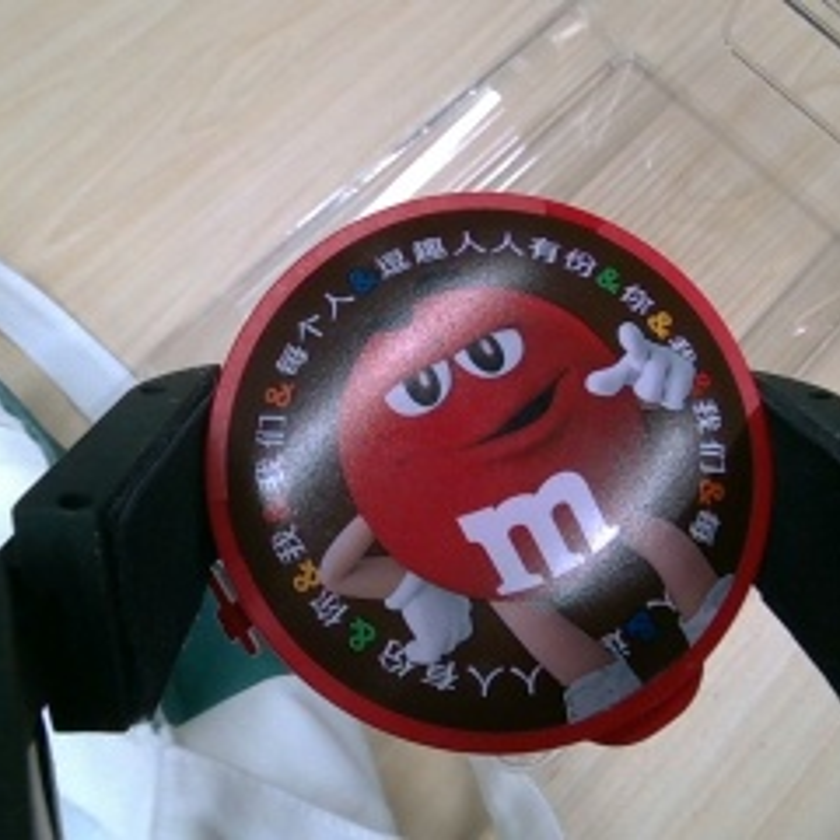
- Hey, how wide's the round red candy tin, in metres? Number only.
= 0.066
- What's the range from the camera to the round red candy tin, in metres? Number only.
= 0.087
